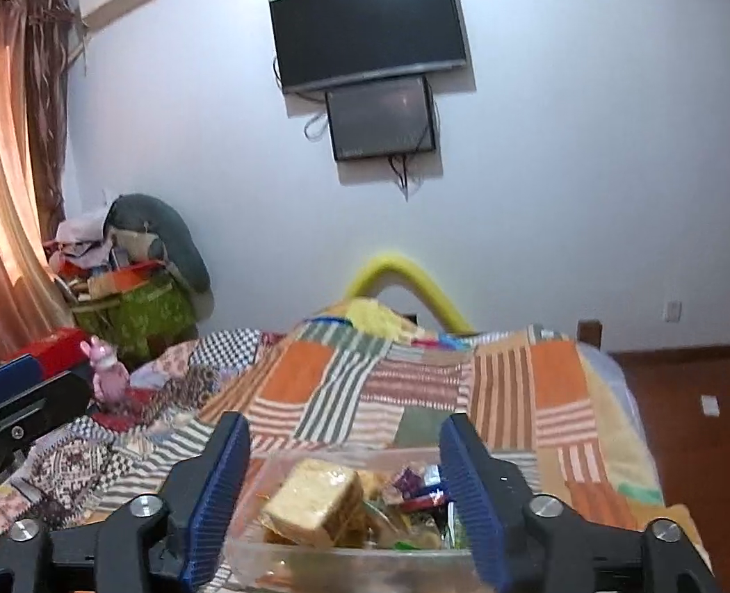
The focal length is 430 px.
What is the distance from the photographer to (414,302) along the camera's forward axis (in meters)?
1.787

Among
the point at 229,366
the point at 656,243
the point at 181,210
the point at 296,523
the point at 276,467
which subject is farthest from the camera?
the point at 181,210

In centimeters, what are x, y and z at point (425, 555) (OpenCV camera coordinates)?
(5.2, 20.8, 30.0)

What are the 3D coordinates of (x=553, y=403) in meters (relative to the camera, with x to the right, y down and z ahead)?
(0.325, 0.179, 0.673)

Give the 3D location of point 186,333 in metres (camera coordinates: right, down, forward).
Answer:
(-0.865, 0.173, 1.962)

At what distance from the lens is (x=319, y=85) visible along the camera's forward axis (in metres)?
1.506

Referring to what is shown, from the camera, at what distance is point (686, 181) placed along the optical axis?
1358 millimetres

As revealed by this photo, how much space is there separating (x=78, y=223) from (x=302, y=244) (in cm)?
113.1

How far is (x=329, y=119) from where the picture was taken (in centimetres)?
154.7

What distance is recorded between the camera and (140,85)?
1715 millimetres

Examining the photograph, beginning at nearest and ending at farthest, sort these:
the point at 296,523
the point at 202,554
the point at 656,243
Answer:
the point at 202,554 < the point at 296,523 < the point at 656,243

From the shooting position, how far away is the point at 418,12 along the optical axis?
4.383ft

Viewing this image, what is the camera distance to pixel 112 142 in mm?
1842

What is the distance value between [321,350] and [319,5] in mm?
1335

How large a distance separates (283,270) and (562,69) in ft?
4.753

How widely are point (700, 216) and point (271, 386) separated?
70.00 inches

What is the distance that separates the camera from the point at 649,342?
1.619 m

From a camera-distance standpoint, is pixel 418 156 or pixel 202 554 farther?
pixel 418 156

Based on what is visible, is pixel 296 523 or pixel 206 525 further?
pixel 296 523

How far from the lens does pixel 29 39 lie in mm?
1424

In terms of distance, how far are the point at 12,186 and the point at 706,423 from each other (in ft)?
10.130

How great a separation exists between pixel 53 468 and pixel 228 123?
1.507 metres

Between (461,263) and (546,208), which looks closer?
(546,208)
